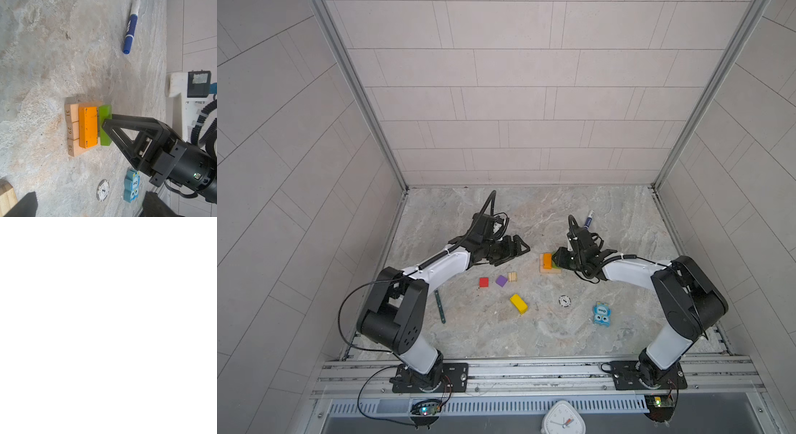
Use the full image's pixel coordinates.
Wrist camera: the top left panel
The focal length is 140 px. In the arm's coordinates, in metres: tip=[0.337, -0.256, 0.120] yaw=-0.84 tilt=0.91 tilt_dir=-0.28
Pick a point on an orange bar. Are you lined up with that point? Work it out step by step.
Orange bar: at (87, 127)
Spot straight below the gripper: (19, 163)
Offset right in the image ≈ 0.085 m
Offset up in the image ≈ 0.035 m
Image right, in the arm's axes = (cos(yaw), sin(yaw)) = (cos(-0.84), sin(-0.84)) = (0.667, -0.745)
Image up, in the arm's axes = (-sin(yaw), cos(yaw)) = (0.745, 0.667)
Move = offset right * image right + offset up * image up = 0.085 * (0.667, -0.745) + 0.035 * (0.745, 0.667) = (0.083, -0.040) m
Goal = tip + move = (0.337, -0.256) + (0.083, -0.040) = (0.420, -0.296) m
Length of the move = sqrt(0.083^2 + (-0.040)^2) = 0.092 m
Lined up (within 0.02 m)? 0.092 >= 0.02, so no
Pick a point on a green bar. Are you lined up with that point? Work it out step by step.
Green bar: at (105, 110)
Spot straight below the gripper: (19, 163)
Offset right in the image ≈ 0.116 m
Offset up in the image ≈ 0.059 m
Image right, in the arm's axes = (cos(yaw), sin(yaw)) = (cos(-0.84), sin(-0.84)) = (0.667, -0.745)
Image up, in the arm's axes = (-sin(yaw), cos(yaw)) = (0.745, 0.667)
Move = offset right * image right + offset up * image up = 0.116 * (0.667, -0.745) + 0.059 * (0.745, 0.667) = (0.121, -0.047) m
Goal = tip + move = (0.337, -0.256) + (0.121, -0.047) = (0.458, -0.303) m
Length of the move = sqrt(0.121^2 + (-0.047)^2) = 0.130 m
Lined up (within 0.02 m)? 0.130 >= 0.02, so no
